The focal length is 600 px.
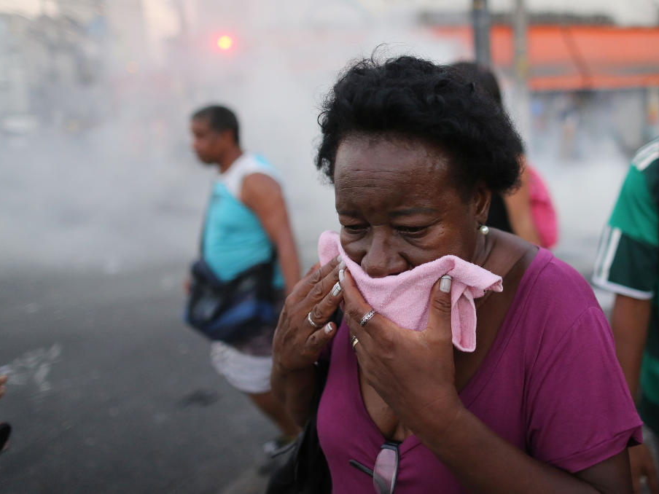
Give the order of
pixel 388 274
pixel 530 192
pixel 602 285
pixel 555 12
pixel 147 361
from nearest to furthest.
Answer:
pixel 388 274, pixel 602 285, pixel 530 192, pixel 147 361, pixel 555 12

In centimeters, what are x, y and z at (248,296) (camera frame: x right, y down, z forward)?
(-44, 27, 326)

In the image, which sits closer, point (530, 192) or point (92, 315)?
point (530, 192)

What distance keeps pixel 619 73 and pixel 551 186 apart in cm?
308

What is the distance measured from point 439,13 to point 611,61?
4988 mm

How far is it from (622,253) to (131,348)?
4.55 metres

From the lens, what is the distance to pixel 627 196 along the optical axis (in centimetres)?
201

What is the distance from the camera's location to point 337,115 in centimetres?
137

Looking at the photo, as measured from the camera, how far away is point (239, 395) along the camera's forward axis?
457cm

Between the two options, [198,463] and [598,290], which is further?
[598,290]

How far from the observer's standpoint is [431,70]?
134cm

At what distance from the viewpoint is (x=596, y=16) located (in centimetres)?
1404

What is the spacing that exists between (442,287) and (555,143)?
51.1 ft

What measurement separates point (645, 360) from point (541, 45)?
12.1 metres

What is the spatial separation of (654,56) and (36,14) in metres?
12.7

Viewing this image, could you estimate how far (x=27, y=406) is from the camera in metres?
3.47

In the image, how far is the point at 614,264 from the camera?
2037 millimetres

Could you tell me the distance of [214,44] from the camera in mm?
10248

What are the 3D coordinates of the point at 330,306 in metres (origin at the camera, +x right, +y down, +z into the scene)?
(0.00, 0.14, 1.41)

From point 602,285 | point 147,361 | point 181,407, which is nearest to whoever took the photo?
point 602,285

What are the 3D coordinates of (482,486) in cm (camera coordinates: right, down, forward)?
(31, 48, 121)

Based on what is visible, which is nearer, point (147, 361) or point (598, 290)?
point (147, 361)

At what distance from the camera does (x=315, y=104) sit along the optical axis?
1600 mm
